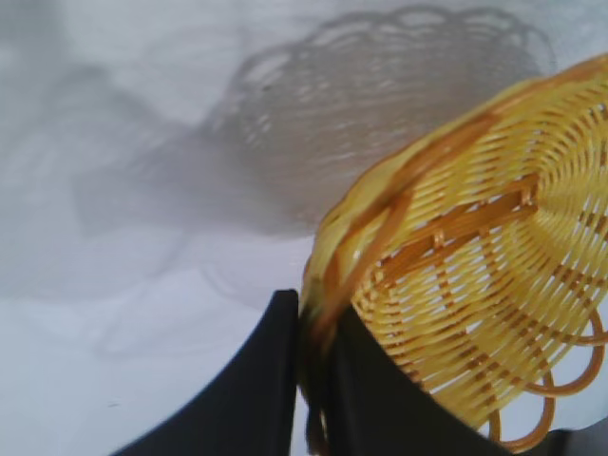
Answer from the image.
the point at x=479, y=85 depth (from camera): 8.3 in
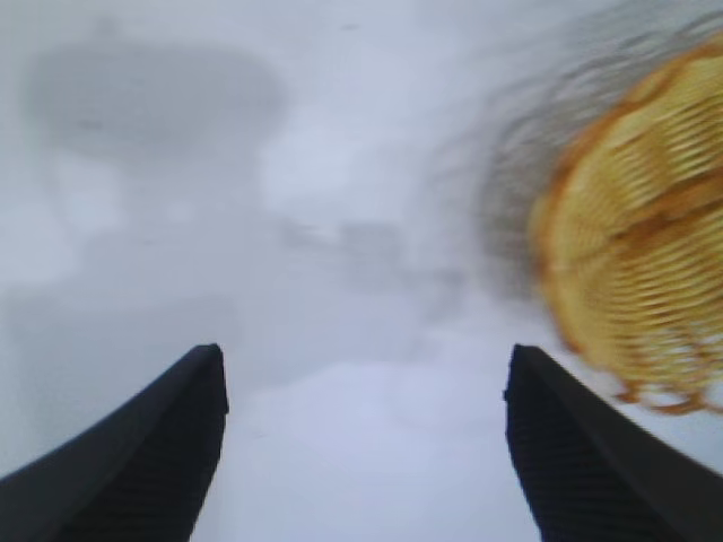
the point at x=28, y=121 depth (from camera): 7.9 in
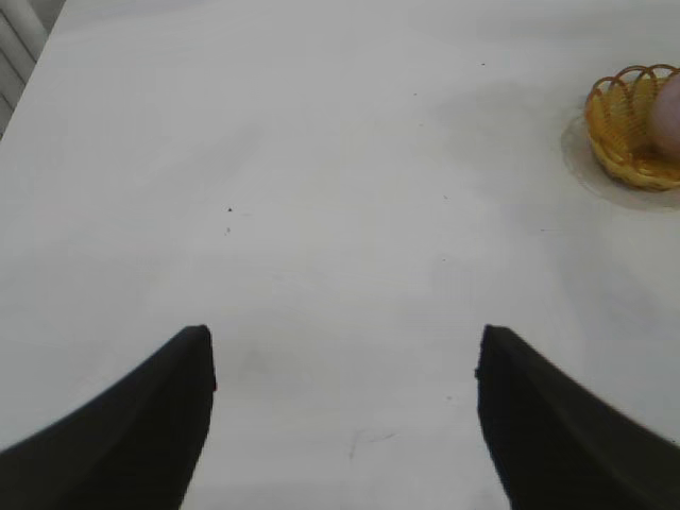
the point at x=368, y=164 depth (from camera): 18.2 in
